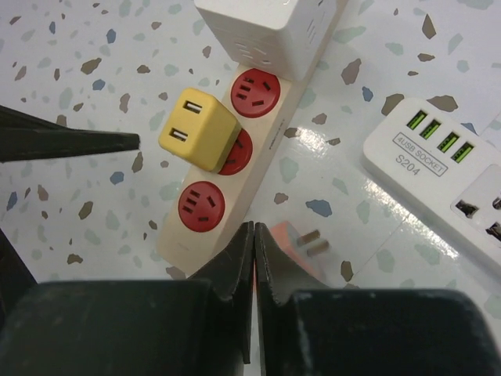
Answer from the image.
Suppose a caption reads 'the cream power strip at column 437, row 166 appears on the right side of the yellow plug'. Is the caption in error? no
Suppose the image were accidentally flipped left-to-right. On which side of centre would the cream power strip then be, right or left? left
